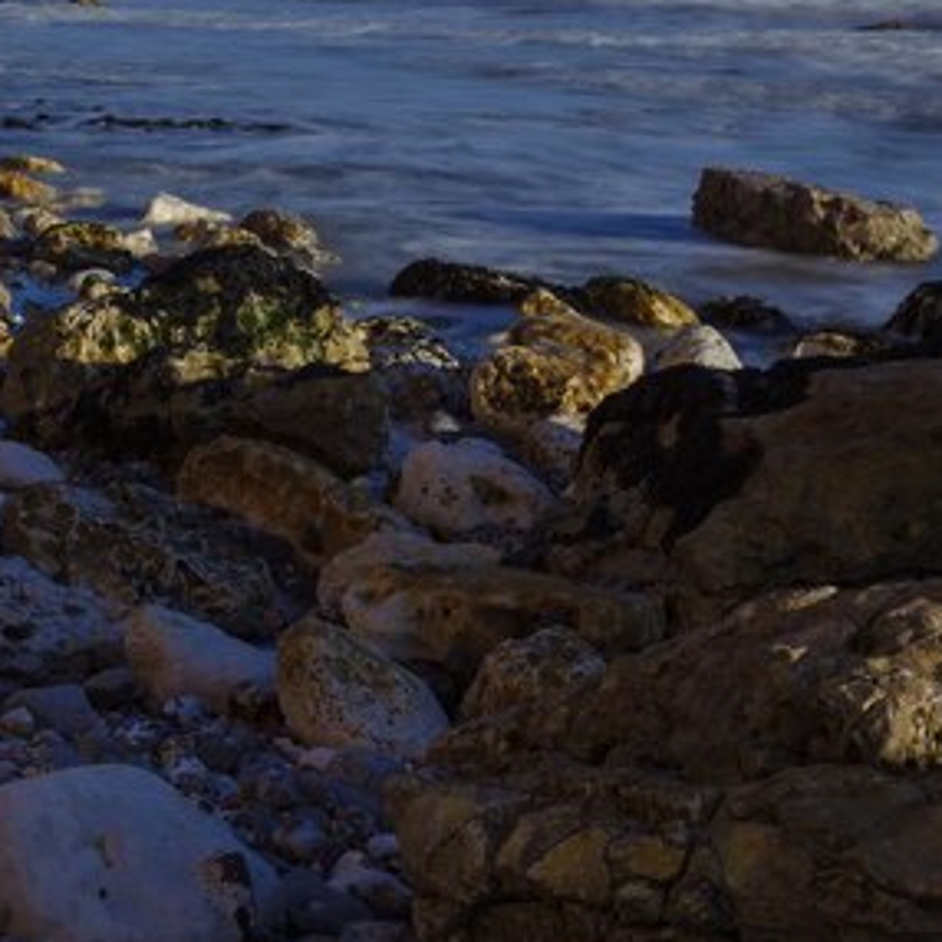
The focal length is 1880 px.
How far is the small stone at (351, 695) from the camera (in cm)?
370.5
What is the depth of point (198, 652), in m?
3.979
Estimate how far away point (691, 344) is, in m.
6.828
